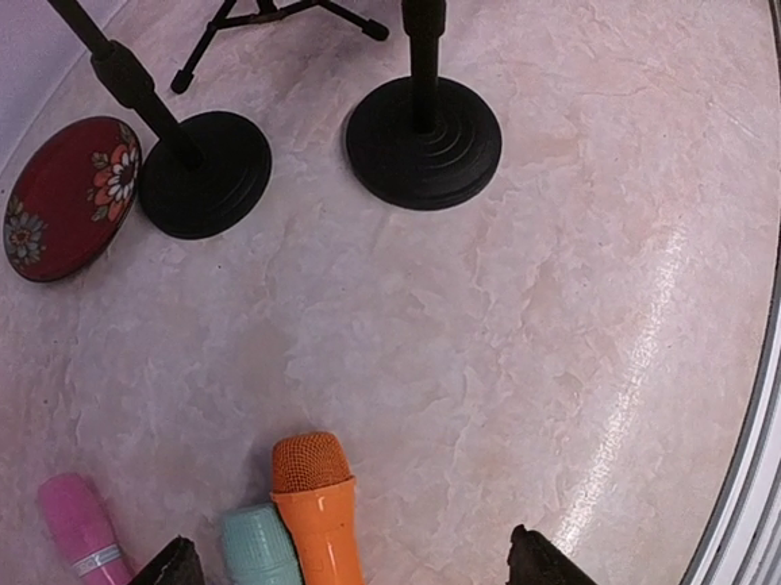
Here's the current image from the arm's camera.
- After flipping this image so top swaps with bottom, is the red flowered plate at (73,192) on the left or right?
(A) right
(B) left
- (B)
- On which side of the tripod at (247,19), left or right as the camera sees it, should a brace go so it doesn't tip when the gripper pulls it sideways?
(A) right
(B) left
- (A)
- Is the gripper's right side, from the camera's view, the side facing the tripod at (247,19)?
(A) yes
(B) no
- (B)
